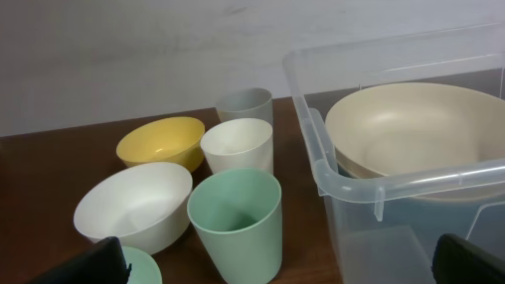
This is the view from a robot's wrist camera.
Q1. How far forward until the jaws are level with the green cup? Round it. Reply in plain English.
A1. Ignoring sideways offset, the green cup is ahead of the fingertips along the tool axis by 17 centimetres.

Q2. Side of the green cup with respect to the end effector: left or right? Reply in plain English.
A2. For alignment with the green cup, the direction of travel is left.

